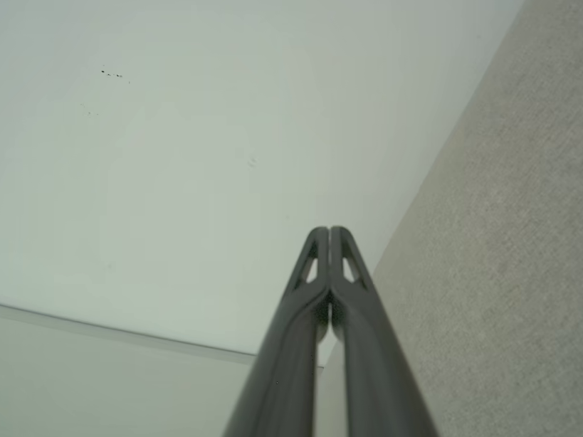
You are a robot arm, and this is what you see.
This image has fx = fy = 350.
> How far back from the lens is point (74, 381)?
86.3 centimetres
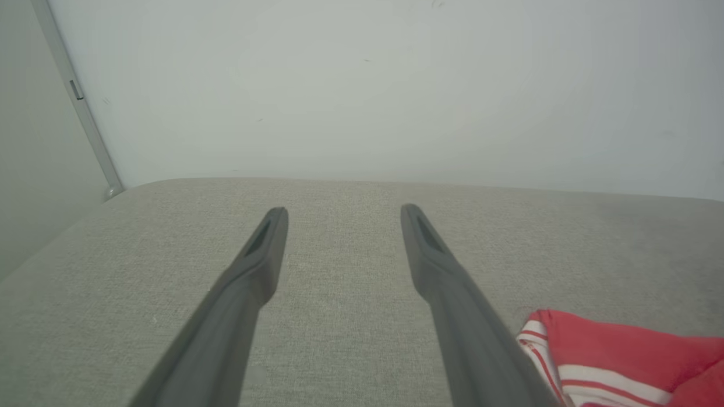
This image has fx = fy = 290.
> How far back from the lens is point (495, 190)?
44.5 centimetres
